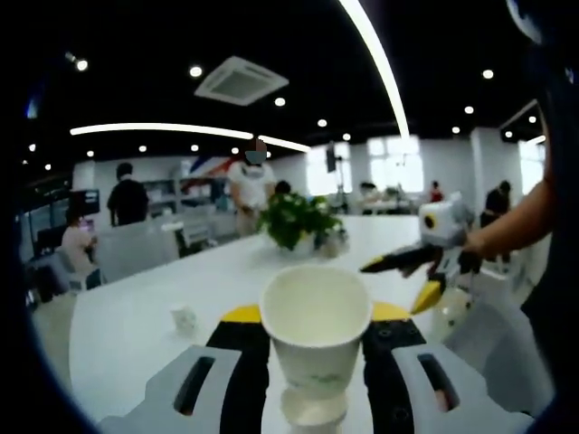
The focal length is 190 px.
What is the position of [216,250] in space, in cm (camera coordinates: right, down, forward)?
(-57.6, 17.1, 110.2)

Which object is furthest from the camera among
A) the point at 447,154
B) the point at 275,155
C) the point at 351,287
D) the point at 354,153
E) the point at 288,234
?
the point at 275,155

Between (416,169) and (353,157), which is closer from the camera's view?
(416,169)

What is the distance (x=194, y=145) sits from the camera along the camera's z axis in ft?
15.275

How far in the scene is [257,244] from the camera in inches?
46.68

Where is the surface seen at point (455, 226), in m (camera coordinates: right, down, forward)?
(0.234, 0.006, 0.243)

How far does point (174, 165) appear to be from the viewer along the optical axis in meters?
4.204

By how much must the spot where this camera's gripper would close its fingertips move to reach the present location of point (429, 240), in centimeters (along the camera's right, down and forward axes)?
(21.5, -2.0, 16.9)

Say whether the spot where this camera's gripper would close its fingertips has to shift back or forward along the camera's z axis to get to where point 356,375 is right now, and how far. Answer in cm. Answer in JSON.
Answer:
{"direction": "forward", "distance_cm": 12.3}

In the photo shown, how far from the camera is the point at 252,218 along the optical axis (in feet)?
5.184

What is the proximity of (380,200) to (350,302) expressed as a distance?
4.130 m

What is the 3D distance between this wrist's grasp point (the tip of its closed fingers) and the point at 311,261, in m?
0.717

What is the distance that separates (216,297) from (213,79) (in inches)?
90.85

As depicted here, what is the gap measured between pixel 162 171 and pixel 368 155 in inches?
233.13

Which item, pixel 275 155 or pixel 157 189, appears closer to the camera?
pixel 157 189

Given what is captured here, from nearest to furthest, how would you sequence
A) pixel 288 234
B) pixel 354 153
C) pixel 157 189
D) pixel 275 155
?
pixel 288 234 < pixel 157 189 < pixel 354 153 < pixel 275 155

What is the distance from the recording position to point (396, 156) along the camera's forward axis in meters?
4.972

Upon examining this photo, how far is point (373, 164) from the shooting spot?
535.0cm

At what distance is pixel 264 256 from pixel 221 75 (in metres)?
2.080

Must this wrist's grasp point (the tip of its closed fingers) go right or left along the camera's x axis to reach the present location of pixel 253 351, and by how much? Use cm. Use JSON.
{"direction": "left", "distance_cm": 2.0}

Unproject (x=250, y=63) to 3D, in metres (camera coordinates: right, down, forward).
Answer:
(-0.624, -1.686, 1.458)

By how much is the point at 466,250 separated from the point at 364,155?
579.5cm

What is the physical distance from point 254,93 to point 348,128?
128.11 inches

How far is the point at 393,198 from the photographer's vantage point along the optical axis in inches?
151.80

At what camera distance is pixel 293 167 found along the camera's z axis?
6.506 meters

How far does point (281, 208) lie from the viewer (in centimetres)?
80.1

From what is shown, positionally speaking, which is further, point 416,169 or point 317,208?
point 416,169
